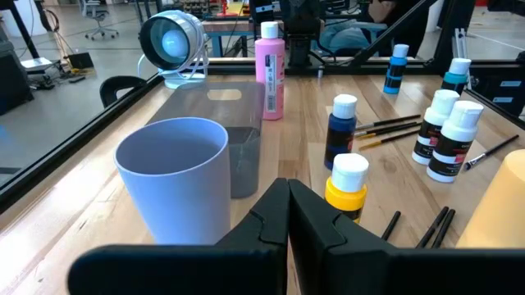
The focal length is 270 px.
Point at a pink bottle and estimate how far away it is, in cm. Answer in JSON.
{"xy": [271, 44], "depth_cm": 42.8}
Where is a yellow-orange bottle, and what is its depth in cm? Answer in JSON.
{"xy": [345, 192], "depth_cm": 21.2}
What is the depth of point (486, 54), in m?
3.452
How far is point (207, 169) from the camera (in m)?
0.167
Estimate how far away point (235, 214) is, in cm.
30.1
